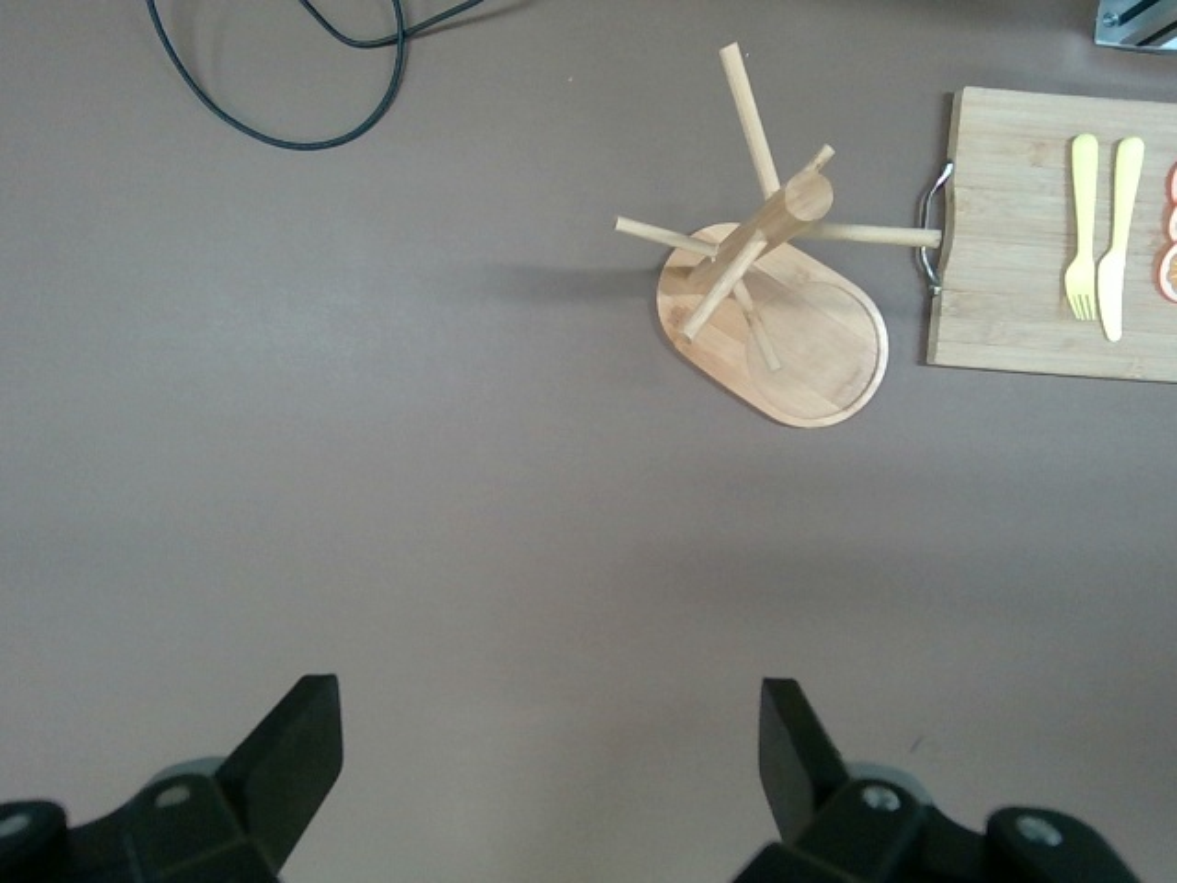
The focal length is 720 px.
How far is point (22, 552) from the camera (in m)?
0.635
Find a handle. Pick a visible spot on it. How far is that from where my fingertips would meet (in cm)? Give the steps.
Where the fingertips would meet: at (549, 719), depth: about 16.4 cm
Handle: at (1085, 148), depth: about 61.3 cm
Ahead = object depth - fingertip depth = 61.3 - 16.4 = 44.9 cm
Right of the fingertips: about 43.7 cm
Down from the fingertips: about -32.4 cm
Total distance = sqrt(ahead^2 + right^2 + down^2) = sqrt(44.9^2 + 43.7^2 + (-32.4)^2) = 70.5 cm
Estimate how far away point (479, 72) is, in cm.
61.4
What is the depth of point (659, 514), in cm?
65.1
